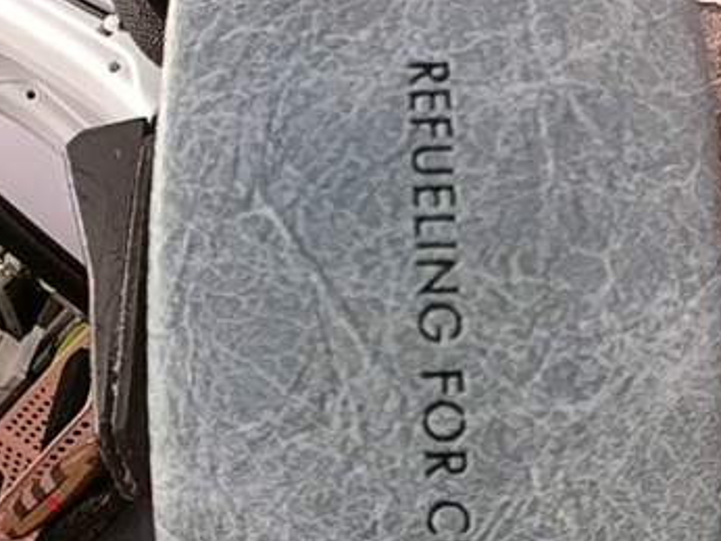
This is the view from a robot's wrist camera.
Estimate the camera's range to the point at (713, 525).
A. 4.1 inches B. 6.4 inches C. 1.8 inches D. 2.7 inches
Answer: D
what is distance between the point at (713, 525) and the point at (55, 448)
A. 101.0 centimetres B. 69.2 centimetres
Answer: B
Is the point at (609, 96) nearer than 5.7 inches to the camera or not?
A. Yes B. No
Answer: A
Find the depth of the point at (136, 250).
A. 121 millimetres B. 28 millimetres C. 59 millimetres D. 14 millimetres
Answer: A
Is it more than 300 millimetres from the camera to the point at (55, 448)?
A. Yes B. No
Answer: A
